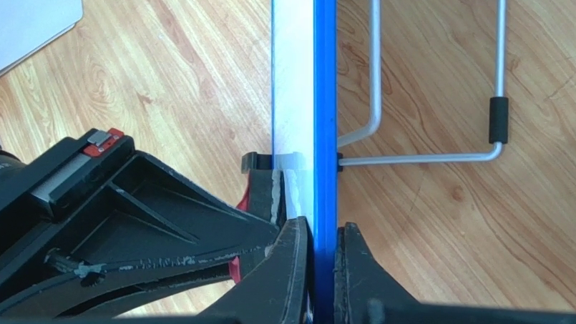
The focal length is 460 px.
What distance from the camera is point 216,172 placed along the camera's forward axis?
38.1 centimetres

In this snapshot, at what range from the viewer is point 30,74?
0.549 metres

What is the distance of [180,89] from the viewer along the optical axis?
0.416 m

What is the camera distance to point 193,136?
1.313 ft

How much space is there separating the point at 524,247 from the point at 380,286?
20.2 cm

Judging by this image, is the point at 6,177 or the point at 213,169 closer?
the point at 6,177

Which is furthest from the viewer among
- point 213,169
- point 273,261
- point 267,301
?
point 213,169

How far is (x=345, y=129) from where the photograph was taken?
32.3 cm

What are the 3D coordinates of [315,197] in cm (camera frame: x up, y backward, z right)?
(-0.9, -11.6, 0.7)

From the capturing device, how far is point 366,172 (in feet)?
1.018

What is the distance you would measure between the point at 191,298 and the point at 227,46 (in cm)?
21.0

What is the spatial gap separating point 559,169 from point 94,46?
444 millimetres

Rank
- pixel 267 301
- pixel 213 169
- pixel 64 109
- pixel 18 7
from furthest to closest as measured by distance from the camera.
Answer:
pixel 18 7, pixel 64 109, pixel 213 169, pixel 267 301

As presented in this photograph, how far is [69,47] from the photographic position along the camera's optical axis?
51.5 cm

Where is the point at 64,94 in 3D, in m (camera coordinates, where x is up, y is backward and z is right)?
(0.071, -0.509, -0.236)

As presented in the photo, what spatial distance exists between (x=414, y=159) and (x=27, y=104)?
456 millimetres

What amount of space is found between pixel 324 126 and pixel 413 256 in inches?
7.72

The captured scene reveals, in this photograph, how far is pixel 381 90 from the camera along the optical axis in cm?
31.3

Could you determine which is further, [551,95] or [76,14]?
[76,14]

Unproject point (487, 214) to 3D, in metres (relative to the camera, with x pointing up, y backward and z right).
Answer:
(-0.031, -0.265, 0.119)

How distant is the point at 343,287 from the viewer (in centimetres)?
8.9

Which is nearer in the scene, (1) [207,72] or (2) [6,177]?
(2) [6,177]

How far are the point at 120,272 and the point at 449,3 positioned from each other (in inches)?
9.90
